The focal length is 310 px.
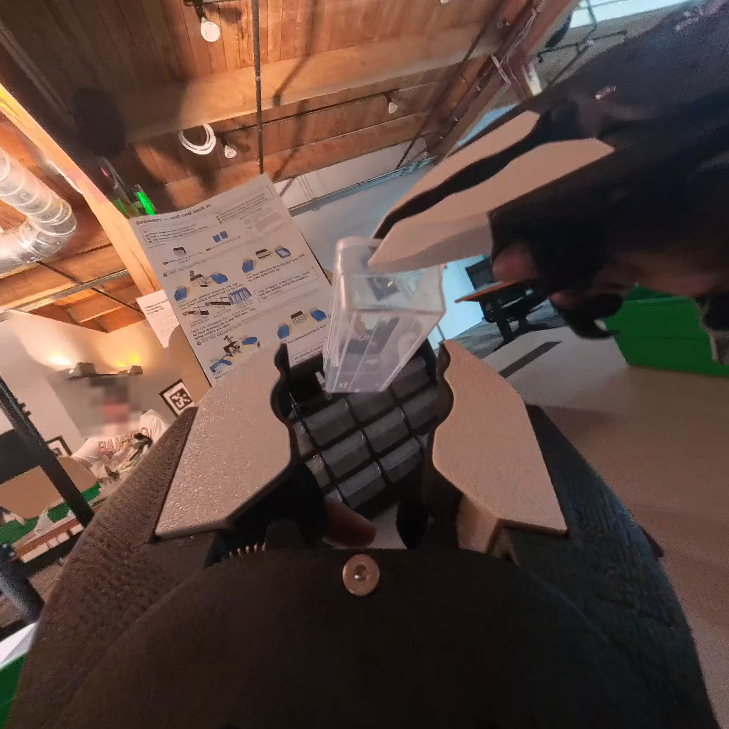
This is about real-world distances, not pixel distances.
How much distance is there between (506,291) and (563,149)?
3024 millimetres

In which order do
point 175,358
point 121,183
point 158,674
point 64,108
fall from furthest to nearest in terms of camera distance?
point 121,183
point 64,108
point 175,358
point 158,674

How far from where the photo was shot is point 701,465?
251 mm

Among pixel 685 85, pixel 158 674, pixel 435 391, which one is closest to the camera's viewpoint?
pixel 158 674

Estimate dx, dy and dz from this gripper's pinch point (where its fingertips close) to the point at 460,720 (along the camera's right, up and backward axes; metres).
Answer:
(0.012, -0.052, 0.107)

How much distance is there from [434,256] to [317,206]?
5.317 m

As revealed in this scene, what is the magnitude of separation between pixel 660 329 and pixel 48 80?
3.725 meters

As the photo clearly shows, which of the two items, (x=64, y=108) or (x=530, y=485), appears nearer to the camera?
(x=530, y=485)

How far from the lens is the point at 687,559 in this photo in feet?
0.637

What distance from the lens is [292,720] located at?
3.7 cm

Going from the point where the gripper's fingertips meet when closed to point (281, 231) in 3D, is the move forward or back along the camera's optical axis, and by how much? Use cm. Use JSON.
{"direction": "forward", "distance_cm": 47.6}

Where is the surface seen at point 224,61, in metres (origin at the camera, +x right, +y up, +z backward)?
(-1.200, 2.603, -2.629)

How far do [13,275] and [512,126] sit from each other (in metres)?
5.569

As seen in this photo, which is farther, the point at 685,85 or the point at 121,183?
the point at 121,183

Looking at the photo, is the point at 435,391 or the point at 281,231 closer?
the point at 435,391

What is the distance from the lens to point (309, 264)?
618 millimetres

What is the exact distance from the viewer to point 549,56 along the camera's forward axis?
4431 millimetres

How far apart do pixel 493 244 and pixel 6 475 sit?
2229mm

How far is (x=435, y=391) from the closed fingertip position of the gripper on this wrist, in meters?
0.294

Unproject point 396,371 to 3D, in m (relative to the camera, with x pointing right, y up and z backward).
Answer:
(0.021, -0.005, -0.201)

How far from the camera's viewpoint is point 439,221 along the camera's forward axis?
0.391ft

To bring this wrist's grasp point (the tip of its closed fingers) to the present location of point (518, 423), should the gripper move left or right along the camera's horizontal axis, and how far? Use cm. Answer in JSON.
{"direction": "right", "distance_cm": 4.2}

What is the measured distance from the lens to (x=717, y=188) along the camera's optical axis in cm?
10.0

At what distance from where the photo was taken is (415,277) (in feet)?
0.477

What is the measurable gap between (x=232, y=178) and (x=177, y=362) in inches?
169.73

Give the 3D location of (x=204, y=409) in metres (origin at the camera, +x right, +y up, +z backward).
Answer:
(-0.046, -0.013, -0.088)

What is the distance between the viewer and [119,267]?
13.786 feet
